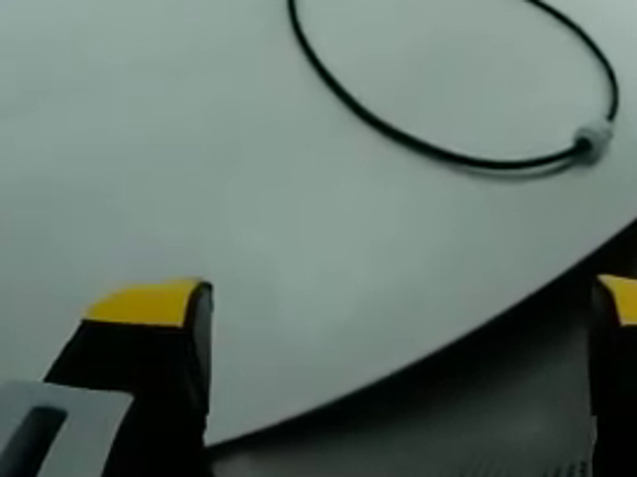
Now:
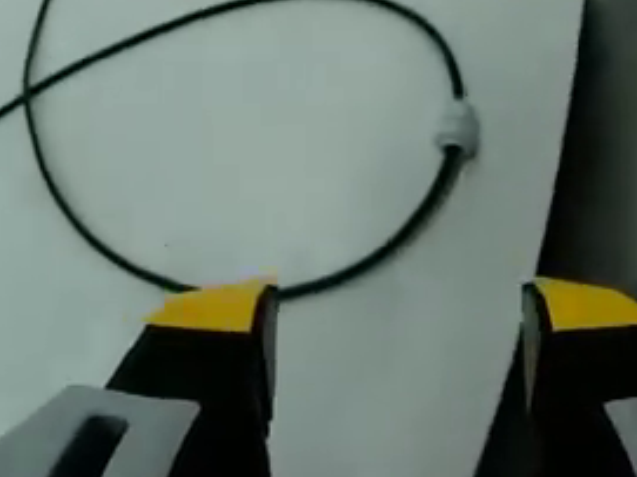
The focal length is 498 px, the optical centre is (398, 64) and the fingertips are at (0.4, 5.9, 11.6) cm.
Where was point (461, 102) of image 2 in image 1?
[608, 123]
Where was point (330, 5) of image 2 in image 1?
[555, 25]
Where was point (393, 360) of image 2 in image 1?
[454, 230]
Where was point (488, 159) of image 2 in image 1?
[601, 170]
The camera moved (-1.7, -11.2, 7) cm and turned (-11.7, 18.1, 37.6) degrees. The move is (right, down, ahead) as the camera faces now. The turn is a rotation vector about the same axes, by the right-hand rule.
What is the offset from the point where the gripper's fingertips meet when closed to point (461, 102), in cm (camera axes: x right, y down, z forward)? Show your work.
Match in image 1: (608, 123)
Lens distortion: large, but it has little effect on this depth
Corrected for the turn = (608, 123) rotated by (11.7, -18.1, -37.6) degrees = (413, -58)
Shift in y = -58 - 102 = -160 px
Pixels from centre = -58 - 64 = -122 px
Depth = (focal length * move down - pixels from centre * move ahead) / shift = (498 * (-11.2) - (-122) * 7) / (-160) = (-5577.6 - (-854)) / (-160) = -4723.6 / (-160) = 29.5 cm
Right of the camera = (x - centre x) * depth / focal length = (461 - 398) * 29.5 / 498 = 3.7 cm
Down from the camera = (y - centre y) * depth / focal length = (102 - 64) * 29.5 / 498 = 2.3 cm
From the fingertips = (right, down, depth) - fingertips = (3.7, 2.3, 29.5) - (0.4, 5.9, 11.6) = (3.3, -3.6, 17.9) cm
Would closing now pinch that exact spot? no
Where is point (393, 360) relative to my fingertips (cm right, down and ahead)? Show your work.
Match in image 1: (454, 230)
Lens distortion: too large to triangulate
Estimated depth: about 21.1 cm
Right of the camera: about -0.2 cm
Down from the camera: about 14.4 cm
From the fingertips = (right, down, depth) - fingertips = (-0.2, 14.4, 21.1) - (0.4, 5.9, 11.6) = (-0.6, 8.5, 9.5) cm
Would closing now pinch that exact spot? no
